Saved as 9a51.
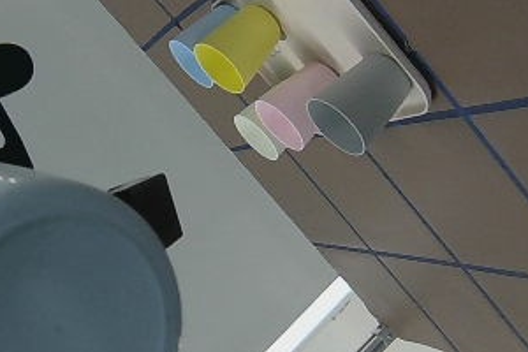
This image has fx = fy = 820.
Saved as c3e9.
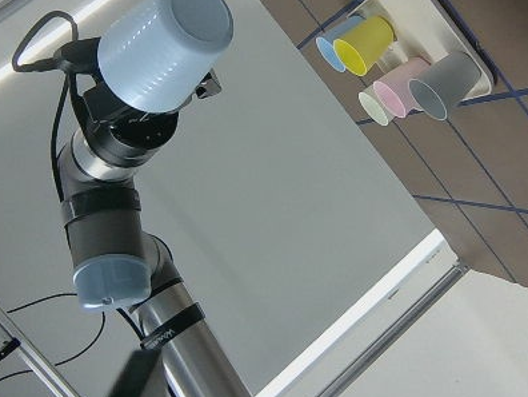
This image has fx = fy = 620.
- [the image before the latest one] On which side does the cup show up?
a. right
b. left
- a
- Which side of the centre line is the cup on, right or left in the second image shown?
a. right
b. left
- a
